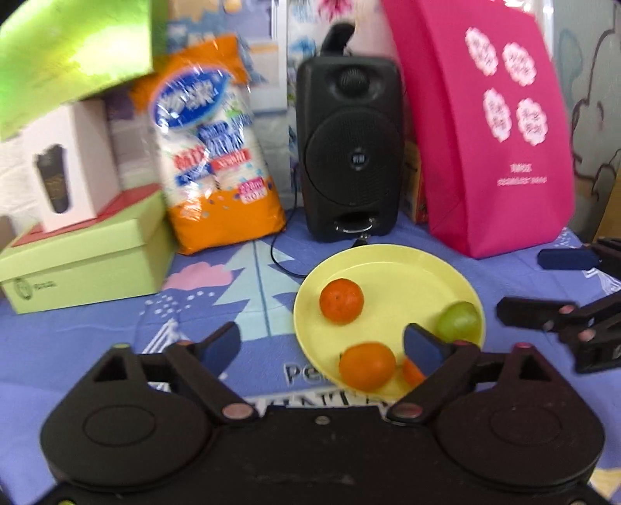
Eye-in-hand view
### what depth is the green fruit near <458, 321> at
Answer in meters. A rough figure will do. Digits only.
0.23

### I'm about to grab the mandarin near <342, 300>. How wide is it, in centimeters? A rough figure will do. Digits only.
4

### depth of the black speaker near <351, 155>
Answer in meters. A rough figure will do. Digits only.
0.31

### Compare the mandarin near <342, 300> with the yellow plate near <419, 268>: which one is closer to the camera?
mandarin

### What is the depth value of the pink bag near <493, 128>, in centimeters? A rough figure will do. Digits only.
30

